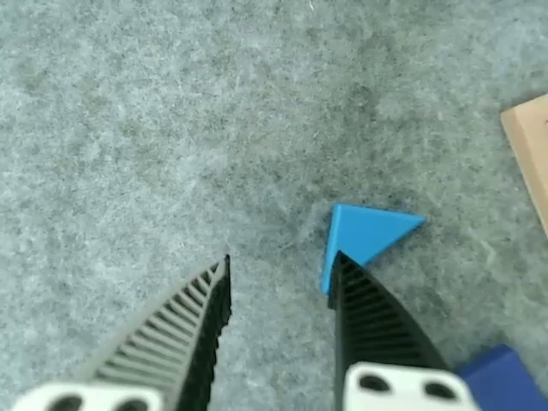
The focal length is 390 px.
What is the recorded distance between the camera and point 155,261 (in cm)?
15.6

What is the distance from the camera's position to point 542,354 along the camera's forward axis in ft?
0.489

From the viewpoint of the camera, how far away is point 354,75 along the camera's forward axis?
0.508 feet

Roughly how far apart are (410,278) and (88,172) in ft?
0.445

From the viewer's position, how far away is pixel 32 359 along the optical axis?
15.7cm

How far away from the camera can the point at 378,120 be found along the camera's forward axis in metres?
0.154

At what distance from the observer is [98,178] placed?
0.158 metres

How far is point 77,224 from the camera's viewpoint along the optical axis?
15.7cm

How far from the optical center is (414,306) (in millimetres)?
151

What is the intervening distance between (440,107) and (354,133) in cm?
3.5

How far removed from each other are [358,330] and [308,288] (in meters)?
0.059

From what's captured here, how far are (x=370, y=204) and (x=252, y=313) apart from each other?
0.209 ft

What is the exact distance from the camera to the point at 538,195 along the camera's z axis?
14.8cm

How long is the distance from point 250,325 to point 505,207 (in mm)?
110

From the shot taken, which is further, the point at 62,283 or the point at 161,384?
the point at 62,283

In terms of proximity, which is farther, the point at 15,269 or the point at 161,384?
the point at 15,269

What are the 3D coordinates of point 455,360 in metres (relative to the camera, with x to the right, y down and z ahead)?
(0.071, 0.059, 0.150)

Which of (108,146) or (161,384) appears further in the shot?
(108,146)

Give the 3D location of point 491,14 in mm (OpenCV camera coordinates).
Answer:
(87, -76, 153)

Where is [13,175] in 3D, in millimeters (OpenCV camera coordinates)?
(-106, -12, 159)
